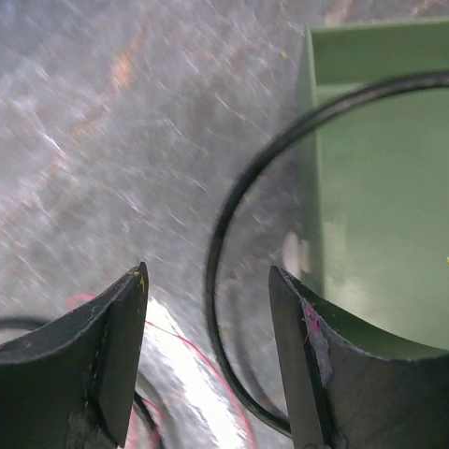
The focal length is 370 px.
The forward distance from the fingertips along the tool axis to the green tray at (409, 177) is 6.2 cm.
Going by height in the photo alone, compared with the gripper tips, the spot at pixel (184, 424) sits lower.
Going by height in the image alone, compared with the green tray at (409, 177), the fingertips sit lower.
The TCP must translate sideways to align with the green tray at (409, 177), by 10.6 cm to the right.
